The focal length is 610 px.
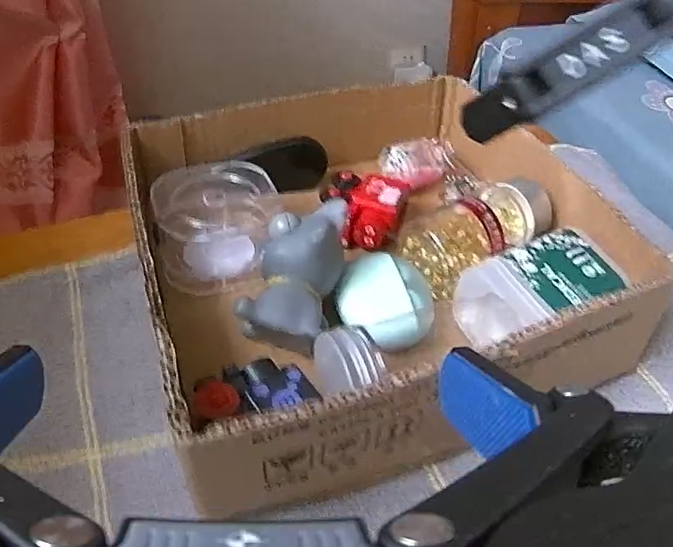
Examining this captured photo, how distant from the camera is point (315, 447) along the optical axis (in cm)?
23.0

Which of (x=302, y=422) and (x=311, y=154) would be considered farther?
(x=311, y=154)

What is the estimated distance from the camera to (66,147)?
2.414 ft

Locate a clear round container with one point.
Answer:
(207, 215)

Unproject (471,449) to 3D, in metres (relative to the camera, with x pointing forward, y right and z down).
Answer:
(0.290, 0.068, 0.087)

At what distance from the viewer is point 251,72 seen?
1131 millimetres

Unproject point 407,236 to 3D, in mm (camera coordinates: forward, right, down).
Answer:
(340, 40, -20)

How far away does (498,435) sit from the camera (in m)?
0.12

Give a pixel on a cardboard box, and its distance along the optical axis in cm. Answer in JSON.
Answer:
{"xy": [560, 361], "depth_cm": 26.7}

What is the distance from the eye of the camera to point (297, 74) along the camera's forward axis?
1.17m

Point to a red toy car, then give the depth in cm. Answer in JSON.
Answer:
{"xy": [367, 206], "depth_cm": 36.7}

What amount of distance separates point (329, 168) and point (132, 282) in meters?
0.17

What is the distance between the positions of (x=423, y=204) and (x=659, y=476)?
353 mm

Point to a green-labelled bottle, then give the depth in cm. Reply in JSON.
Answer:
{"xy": [535, 284], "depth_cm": 29.6}

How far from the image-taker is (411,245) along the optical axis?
33.7 centimetres

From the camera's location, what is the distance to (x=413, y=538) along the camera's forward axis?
0.06 m

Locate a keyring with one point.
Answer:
(414, 157)

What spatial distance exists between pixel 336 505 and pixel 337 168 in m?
0.26

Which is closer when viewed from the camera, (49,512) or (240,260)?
(49,512)

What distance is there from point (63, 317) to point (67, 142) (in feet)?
1.59

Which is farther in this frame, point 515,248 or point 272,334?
point 515,248

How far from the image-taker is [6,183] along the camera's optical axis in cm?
68.9
